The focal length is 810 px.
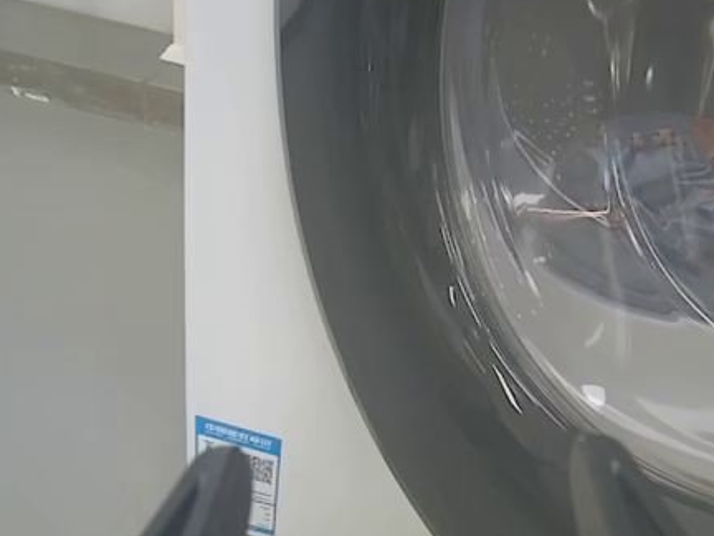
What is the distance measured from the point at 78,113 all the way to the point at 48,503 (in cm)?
77.5

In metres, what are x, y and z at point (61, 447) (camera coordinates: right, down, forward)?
(-0.263, 0.164, 0.740)

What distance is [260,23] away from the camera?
1.464 feet

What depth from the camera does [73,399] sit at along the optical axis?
0.798 meters

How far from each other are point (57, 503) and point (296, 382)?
0.273 meters

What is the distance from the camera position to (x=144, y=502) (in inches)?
27.08

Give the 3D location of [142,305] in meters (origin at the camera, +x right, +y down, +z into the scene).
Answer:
(-0.238, 0.045, 0.935)

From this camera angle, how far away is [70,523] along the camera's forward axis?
66.8cm

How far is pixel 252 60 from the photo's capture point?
0.458 m

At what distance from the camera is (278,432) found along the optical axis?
58.4 cm

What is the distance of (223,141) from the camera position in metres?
0.486

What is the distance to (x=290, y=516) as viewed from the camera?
2.050ft

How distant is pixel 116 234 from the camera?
1041 millimetres

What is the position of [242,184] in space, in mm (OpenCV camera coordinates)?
(-67, -49, 495)
